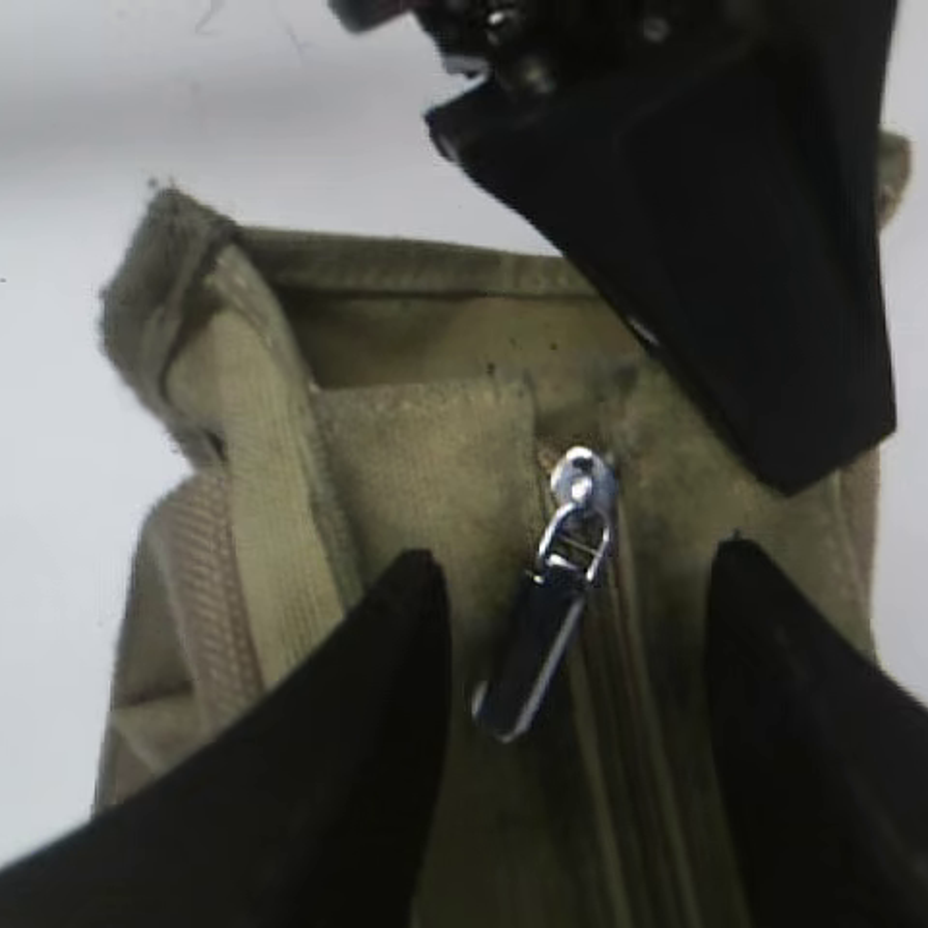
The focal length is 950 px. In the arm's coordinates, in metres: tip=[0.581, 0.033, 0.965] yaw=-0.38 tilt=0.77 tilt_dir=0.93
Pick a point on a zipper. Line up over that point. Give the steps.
Zipper: pixel (615, 811)
Going straight down, the gripper lands at: (582, 627)
Offset right in the image ≈ 0.007 m
Offset up in the image ≈ -0.022 m
Image right, in the arm's axes = (cos(yaw), sin(yaw)) = (cos(-0.38), sin(-0.38)) = (0.929, -0.371)
Image up, in the arm's axes = (-sin(yaw), cos(yaw)) = (0.371, 0.929)
Move = offset right × image right + offset up × image up = 0.007 × (0.929, -0.371) + (-0.022) × (0.371, 0.929) = (-0.002, -0.023) m
New position = tip + move = (0.581, 0.033) + (-0.002, -0.023) = (0.579, 0.010) m
Length of the move = √((-0.002)² + (-0.023)²) = 0.023 m
Lined up before the move (within 0.02 m)? 0.023 ≥ 0.02, so no
